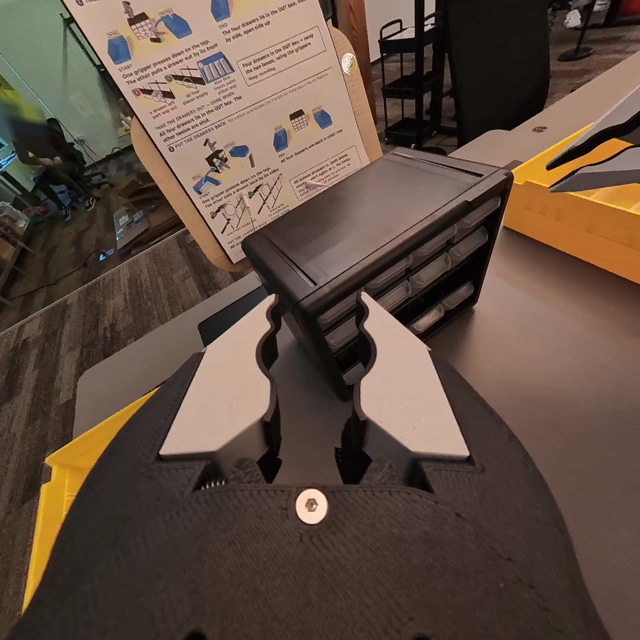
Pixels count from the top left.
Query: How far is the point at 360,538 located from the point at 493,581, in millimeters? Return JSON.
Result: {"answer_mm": 21}
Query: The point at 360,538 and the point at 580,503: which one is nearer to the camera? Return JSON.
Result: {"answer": "point at 360,538"}
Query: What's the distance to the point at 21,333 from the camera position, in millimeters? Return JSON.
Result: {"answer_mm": 2226}
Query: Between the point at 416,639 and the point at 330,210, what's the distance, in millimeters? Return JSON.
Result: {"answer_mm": 321}
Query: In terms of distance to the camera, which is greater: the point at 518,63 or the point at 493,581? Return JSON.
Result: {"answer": "point at 518,63"}
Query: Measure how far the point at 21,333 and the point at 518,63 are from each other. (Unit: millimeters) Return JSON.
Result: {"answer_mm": 3521}
